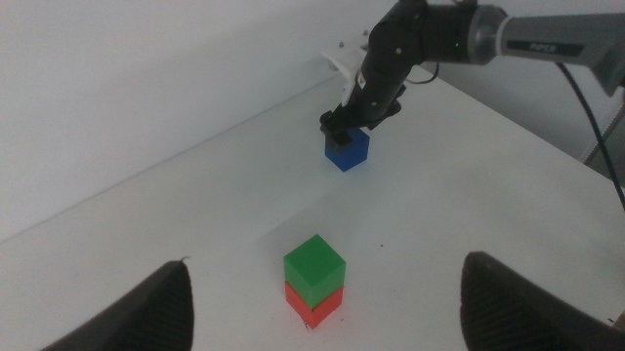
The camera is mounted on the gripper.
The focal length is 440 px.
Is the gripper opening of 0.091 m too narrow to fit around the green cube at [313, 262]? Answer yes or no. No.
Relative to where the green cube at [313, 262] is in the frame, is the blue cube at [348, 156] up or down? Up.
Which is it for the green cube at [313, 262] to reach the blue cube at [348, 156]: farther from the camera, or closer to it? Farther.
